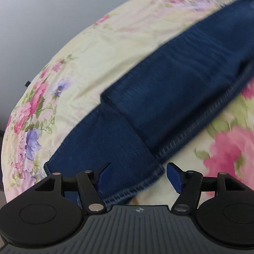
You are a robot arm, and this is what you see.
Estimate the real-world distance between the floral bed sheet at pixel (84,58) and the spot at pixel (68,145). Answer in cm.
Best guess: 29.1 cm.
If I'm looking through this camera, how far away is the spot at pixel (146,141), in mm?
It's about 232 mm away.
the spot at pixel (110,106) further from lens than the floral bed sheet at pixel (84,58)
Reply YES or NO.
NO
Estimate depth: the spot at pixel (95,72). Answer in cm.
Close to 36.4 cm.
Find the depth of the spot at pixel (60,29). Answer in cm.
About 120.2 cm.
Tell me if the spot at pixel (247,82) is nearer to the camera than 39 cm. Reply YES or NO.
YES
